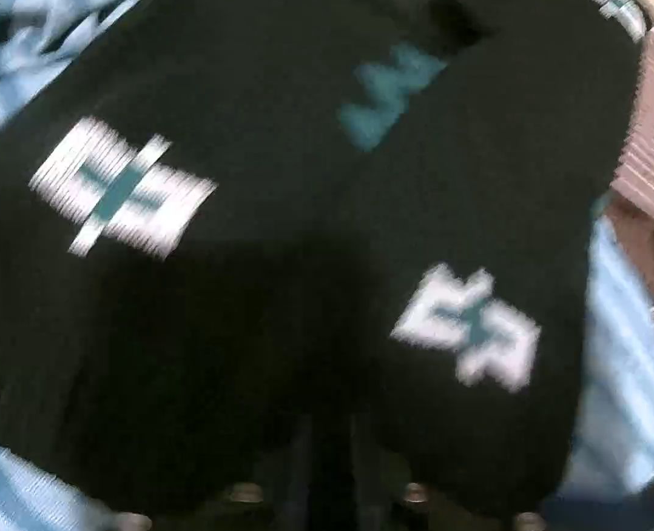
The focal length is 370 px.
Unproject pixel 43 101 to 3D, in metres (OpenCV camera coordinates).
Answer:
(-0.133, -0.085, 0.128)

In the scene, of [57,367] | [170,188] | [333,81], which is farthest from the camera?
[333,81]

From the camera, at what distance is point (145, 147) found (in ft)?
0.45

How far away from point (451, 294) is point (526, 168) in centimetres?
9.7

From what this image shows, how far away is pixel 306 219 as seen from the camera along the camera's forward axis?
0.479 ft

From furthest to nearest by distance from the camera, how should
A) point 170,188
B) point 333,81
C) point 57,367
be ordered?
1. point 333,81
2. point 170,188
3. point 57,367

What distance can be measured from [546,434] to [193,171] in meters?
0.20

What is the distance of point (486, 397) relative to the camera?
138 mm

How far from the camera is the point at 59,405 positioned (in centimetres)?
9.3

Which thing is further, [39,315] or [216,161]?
[216,161]

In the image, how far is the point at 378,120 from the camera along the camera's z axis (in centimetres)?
18.2

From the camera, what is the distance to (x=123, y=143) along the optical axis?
13.3 centimetres

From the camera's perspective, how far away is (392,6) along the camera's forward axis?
0.23 metres

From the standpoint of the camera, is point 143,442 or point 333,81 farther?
point 333,81

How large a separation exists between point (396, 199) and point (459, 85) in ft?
0.34

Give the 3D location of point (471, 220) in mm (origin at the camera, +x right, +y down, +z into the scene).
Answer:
(67, -22, 164)

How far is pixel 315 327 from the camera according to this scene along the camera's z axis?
0.427 ft

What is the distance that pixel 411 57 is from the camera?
218mm

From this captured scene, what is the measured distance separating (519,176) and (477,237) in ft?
0.17

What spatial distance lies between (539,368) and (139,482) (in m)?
0.17

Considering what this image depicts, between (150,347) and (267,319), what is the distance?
0.136 feet

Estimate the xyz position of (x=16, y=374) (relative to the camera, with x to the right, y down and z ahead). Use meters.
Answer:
(-0.108, 0.032, 0.091)

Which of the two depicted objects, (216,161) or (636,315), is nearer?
(216,161)
